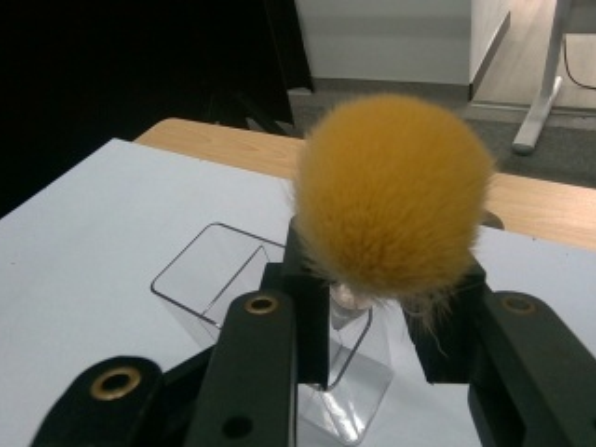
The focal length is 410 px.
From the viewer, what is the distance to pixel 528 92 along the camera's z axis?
1658 millimetres

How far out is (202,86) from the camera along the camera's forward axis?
133.9cm

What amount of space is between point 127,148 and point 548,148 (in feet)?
4.676

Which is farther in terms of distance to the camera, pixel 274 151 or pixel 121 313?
pixel 274 151

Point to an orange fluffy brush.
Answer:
(392, 196)

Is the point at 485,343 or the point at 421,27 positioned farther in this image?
the point at 421,27

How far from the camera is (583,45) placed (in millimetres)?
1847

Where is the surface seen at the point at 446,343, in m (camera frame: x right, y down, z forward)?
(0.029, 0.024, 0.078)

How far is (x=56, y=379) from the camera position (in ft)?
1.132

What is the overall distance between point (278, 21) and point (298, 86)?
33.4 centimetres

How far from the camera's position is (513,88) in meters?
1.704

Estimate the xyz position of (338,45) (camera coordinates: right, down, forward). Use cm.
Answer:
(18.9, -82.8, 186.9)

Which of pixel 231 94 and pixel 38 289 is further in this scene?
pixel 231 94

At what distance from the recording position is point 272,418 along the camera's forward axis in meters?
0.049

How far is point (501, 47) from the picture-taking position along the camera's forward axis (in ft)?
6.506

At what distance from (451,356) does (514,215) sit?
345 mm

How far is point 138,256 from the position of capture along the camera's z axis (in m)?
0.432

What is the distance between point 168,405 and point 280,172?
0.461 metres
